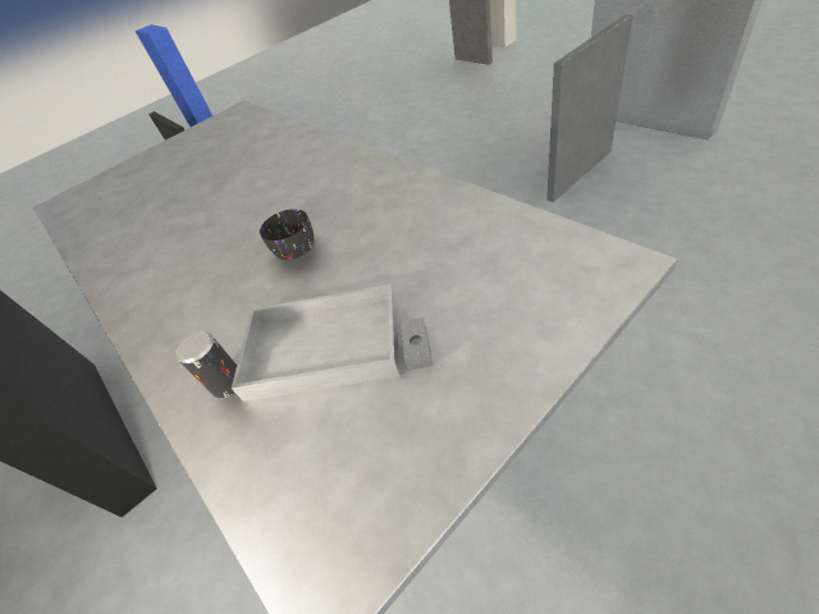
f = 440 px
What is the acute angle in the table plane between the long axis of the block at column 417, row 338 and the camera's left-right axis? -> roughly 84°
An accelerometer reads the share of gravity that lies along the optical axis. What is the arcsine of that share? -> roughly 47°
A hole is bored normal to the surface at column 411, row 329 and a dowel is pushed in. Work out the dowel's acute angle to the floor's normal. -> roughly 1°
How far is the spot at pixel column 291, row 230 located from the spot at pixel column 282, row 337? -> roughly 35.3 cm
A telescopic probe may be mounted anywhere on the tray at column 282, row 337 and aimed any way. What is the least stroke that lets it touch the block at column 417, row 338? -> roughly 1.2 cm
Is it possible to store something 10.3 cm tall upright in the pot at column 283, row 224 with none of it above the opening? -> no
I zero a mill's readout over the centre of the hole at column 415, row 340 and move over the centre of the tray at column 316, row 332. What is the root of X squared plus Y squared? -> roughly 19.2 cm
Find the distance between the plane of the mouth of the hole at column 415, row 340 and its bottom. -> roughly 0.9 cm
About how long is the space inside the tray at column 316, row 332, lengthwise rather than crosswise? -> roughly 27.7 cm
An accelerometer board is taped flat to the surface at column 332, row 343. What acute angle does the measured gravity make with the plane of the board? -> roughly 90°
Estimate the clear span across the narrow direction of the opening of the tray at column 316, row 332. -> roughly 17.4 cm
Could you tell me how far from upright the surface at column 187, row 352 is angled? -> roughly 89°
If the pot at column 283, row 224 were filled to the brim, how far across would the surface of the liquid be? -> roughly 11.7 cm
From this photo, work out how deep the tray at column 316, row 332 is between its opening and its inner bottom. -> roughly 3.8 cm
